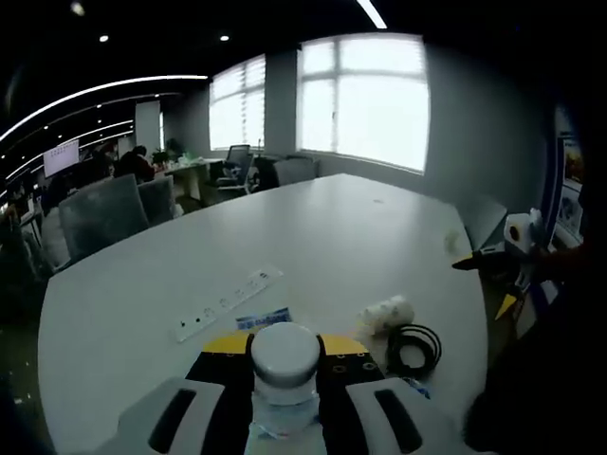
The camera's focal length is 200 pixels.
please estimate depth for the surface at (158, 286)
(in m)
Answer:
The depth is 0.436 meters.
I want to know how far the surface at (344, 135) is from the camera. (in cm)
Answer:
234.7 centimeters from the camera.
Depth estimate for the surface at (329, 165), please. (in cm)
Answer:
About 259.9 centimeters from the camera.
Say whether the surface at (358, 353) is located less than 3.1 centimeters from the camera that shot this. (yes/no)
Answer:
no
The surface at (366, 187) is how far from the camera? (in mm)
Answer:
It's 1270 millimeters away.
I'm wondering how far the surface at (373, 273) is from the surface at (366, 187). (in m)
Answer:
About 0.940 meters, straight-line.
